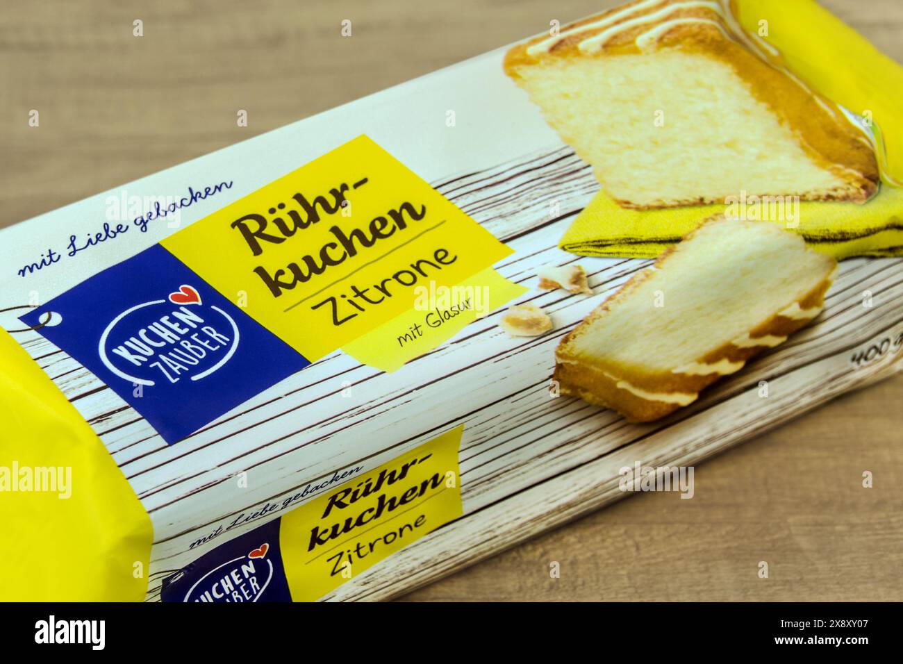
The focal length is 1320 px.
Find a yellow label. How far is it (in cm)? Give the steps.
Position in the image: (335, 246)
Endpoints: (180, 260), (490, 233)
Span in the image = sqrt((490 - 180)^2 + (260 - 233)^2) = 311 px
True span ≈ 8.5 cm
Distance from the camera = focal length * true span / span in the image = 1320 * 8.5 / 311 = 36.1 cm
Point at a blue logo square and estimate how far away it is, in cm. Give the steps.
Position in the image: (166, 342)
Endpoints: (53, 299), (277, 380)
Span in the image = sqrt((277 - 53)^2 + (380 - 299)^2) = 238 px
True span ≈ 6.2 cm
Distance from the camera = focal length * true span / span in the image = 1320 * 6.2 / 238 = 34.4 cm
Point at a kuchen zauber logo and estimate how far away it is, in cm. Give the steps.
Position in the image: (168, 339)
Endpoints: (98, 352), (237, 329)
Span in the image = sqrt((237 - 98)^2 + (352 - 329)^2) = 141 px
True span ≈ 3.6 cm
Distance from the camera = focal length * true span / span in the image = 1320 * 3.6 / 141 = 33.7 cm
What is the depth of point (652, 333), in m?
0.363
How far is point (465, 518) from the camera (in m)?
0.376
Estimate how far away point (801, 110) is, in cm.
38.4
